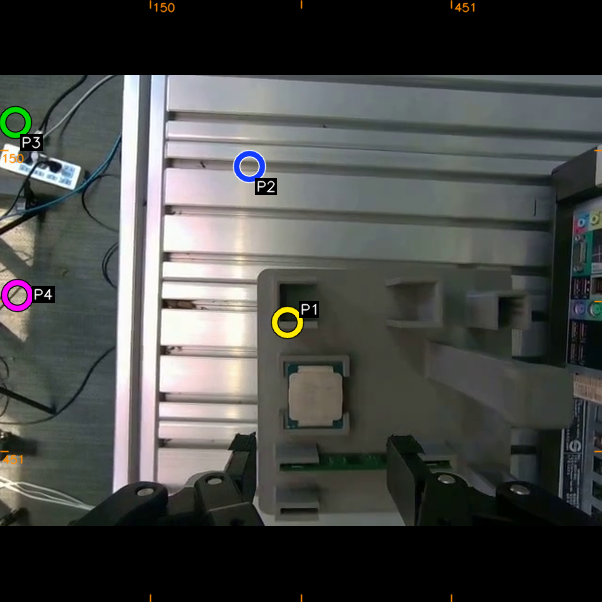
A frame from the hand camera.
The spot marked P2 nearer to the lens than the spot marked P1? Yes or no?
no
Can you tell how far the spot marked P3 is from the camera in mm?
1100
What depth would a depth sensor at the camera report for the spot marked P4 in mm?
1111
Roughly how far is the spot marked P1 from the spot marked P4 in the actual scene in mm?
1193
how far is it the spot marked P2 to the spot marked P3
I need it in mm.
1207
